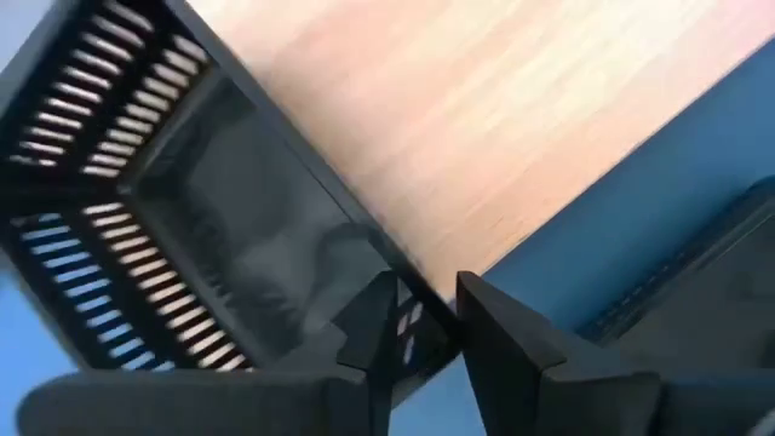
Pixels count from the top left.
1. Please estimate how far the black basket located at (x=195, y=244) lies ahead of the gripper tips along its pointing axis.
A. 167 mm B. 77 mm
B
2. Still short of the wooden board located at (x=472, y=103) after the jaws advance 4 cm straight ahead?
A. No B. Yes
B
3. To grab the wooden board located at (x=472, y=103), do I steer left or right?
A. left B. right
B
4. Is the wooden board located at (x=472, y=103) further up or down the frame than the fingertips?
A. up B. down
A
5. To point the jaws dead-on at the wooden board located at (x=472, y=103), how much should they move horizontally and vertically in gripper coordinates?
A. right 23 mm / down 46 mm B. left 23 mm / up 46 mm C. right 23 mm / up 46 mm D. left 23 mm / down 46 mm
C
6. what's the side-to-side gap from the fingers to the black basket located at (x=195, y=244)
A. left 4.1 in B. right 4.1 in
A
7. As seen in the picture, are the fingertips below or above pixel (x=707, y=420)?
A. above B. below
A
